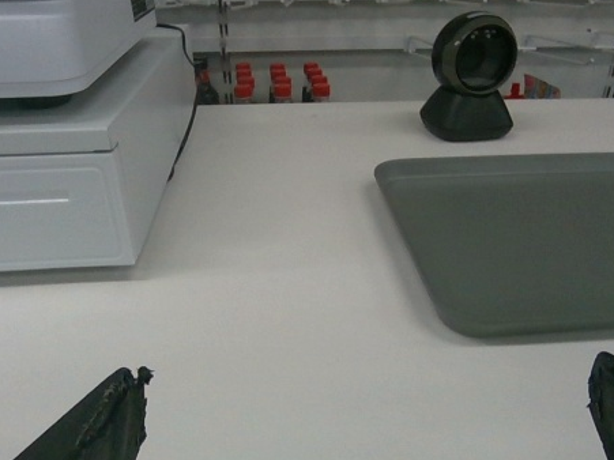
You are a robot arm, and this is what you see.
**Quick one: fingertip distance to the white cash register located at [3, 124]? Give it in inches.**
12.6in

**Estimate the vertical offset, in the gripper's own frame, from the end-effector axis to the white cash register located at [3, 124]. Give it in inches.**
down 1.2in

